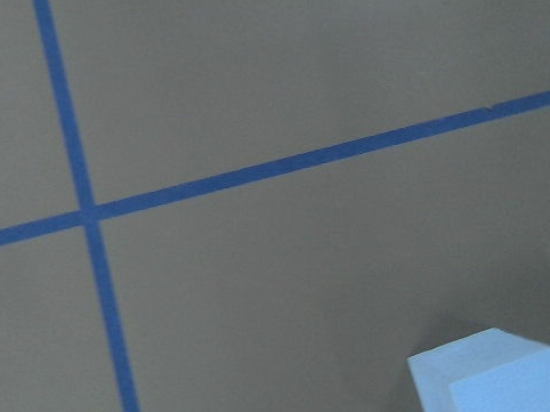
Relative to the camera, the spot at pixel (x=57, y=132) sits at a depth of 32 cm.
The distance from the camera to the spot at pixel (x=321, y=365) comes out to 33 cm.
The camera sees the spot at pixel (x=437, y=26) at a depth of 36 cm.
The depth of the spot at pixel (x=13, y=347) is 31 cm.
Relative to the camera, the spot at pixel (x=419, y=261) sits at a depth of 34 cm.
